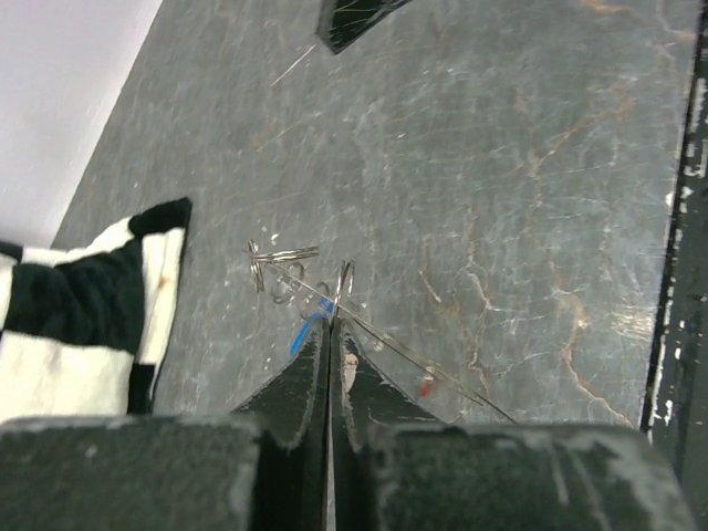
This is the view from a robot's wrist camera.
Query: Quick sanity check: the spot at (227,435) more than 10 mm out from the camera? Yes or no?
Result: Yes.
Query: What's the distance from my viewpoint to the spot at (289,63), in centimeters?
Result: ~56.4 cm.
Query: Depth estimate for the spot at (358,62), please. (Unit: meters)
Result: ~0.517 m.
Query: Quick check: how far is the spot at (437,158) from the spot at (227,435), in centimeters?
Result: ~42.6 cm.
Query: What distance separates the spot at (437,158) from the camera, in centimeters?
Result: ~43.6 cm.
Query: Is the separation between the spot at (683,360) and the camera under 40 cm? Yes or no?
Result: Yes.
